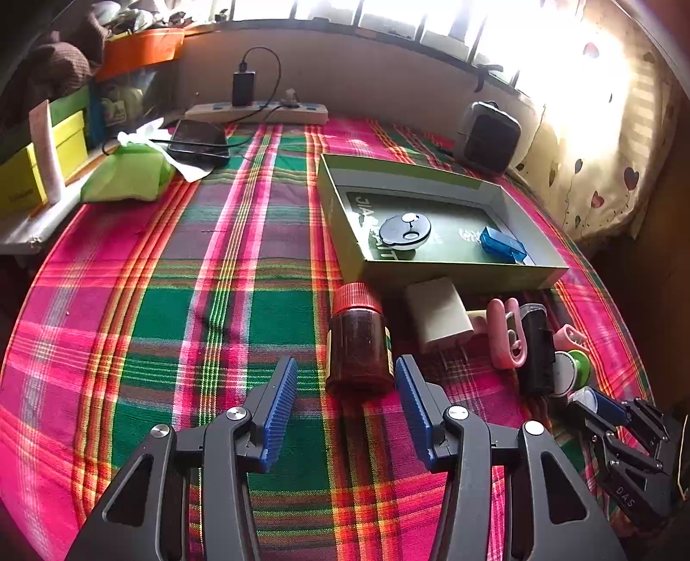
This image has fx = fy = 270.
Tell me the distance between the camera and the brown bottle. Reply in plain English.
Close to 11.6 centimetres.

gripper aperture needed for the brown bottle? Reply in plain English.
The brown bottle: about 2.7 centimetres.

